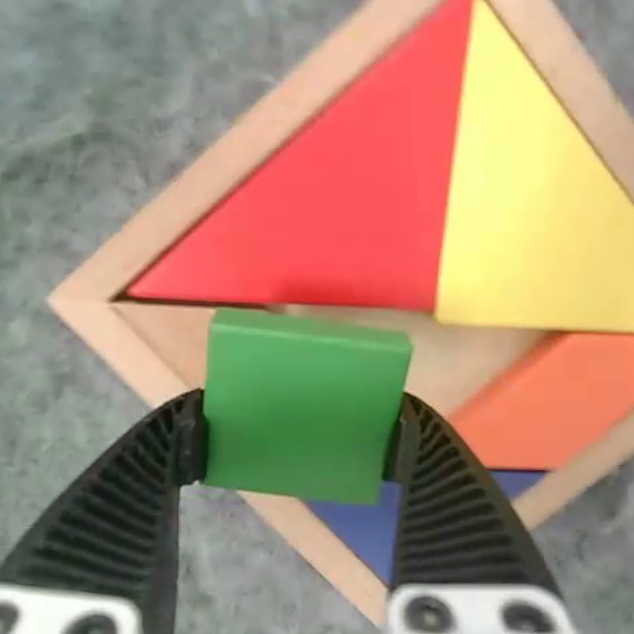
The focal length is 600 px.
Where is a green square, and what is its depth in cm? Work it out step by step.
Position in the image: (304, 392)
Edges: (205, 393), (395, 420)
Size in the image = sqrt((395 - 205)^2 + (420 - 393)^2) = 192 px
True size ≈ 3.7 cm
Depth = focal length * true size / size in the image = 600 * 3.7 / 192 = 11.6 cm
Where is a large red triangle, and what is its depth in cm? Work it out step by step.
Position in the image: (336, 223)
Edges: (292, 138), (435, 295)
Size in the image = sqrt((435 - 292)^2 + (295 - 138)^2) = 212 px
True size ≈ 5.0 cm
Depth = focal length * true size / size in the image = 600 * 5.0 / 212 = 14.2 cm
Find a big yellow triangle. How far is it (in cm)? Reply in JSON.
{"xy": [550, 247], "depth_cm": 14.2}
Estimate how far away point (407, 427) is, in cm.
11.3
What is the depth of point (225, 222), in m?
0.140
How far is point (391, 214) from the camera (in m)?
0.140
